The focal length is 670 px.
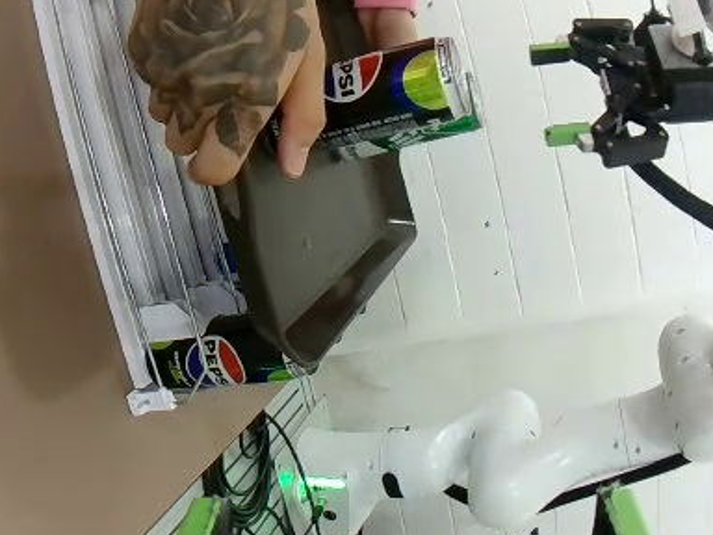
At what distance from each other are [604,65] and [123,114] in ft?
1.391

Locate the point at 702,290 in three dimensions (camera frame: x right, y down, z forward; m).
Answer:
(1.062, 0.061, 1.877)

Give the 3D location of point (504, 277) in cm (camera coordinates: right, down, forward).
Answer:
(46.0, 3.0, 206.3)

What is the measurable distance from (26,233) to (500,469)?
719 millimetres

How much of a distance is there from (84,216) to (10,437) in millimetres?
183

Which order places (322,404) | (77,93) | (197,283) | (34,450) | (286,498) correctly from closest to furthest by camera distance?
(34,450) < (77,93) < (197,283) < (286,498) < (322,404)

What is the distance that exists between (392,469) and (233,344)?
1.973 ft

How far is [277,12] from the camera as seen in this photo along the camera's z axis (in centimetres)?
32.2

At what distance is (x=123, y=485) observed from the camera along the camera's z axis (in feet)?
1.595

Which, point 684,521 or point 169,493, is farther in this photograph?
point 684,521

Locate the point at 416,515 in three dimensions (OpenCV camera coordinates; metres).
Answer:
(0.218, 0.859, 2.228)

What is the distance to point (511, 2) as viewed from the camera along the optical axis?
1.850 meters

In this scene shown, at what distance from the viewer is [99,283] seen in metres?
0.501

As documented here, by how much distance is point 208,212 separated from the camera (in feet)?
2.168

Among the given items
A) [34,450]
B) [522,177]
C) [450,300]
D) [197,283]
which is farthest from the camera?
[450,300]

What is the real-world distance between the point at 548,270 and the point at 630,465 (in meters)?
1.181

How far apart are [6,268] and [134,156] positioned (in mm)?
178

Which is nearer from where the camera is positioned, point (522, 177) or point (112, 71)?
point (112, 71)

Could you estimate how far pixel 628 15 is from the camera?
1.763 metres

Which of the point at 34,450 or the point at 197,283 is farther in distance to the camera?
the point at 197,283

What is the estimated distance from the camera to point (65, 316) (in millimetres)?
461

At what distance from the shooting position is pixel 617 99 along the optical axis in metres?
0.538

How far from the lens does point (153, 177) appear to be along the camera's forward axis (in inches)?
22.68
